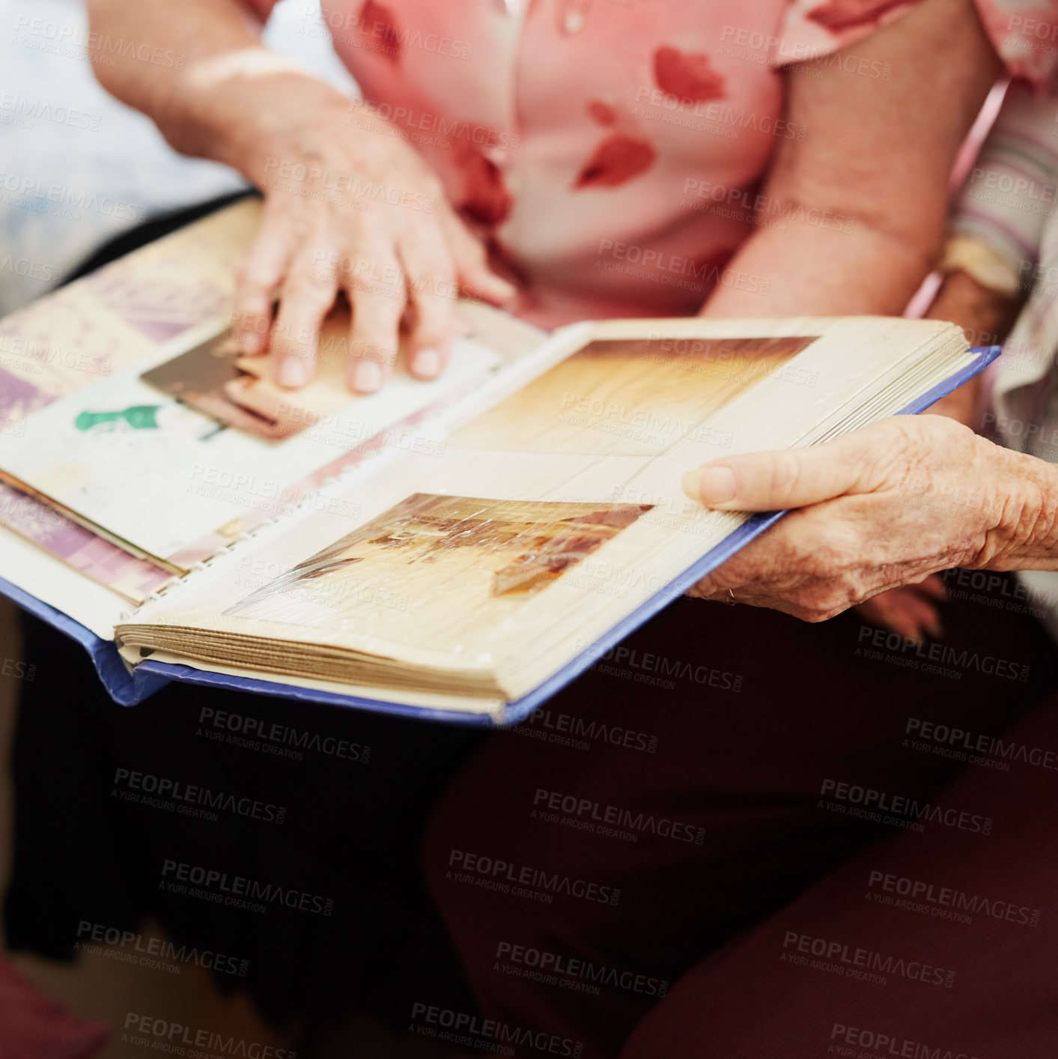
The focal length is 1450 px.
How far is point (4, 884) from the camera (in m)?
0.949
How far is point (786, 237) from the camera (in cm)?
85.2
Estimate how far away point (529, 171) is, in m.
0.871
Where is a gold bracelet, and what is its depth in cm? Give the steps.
Pixel: (981, 265)
Edge pixels: (945, 245), (1020, 286)
Apparent span = √((1020 − 945)² + (286 − 245)²) = 85 px
Physical span ≈ 5.0 cm
Distance from the camera = focal length × physical span / apparent span = 1450 × 5.0 / 85 = 85.3 cm
